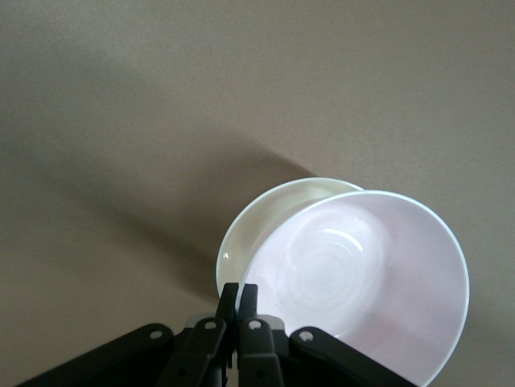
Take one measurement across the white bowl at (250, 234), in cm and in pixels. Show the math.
True size ≈ 10.3 cm
Edge pixels: (215, 268), (329, 178)
Size in pixels = √((329 − 215)² + (268 − 178)²) = 145 px
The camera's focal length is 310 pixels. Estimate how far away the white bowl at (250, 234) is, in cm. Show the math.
Depth = focal length × true size / size in pixels = 310 × 10.3 / 145 = 22.0 cm
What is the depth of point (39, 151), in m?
0.198
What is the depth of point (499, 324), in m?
0.269
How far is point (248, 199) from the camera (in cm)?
22.0
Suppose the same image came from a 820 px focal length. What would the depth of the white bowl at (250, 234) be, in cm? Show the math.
Depth = focal length × true size / size in pixels = 820 × 10.3 / 145 = 58.2 cm
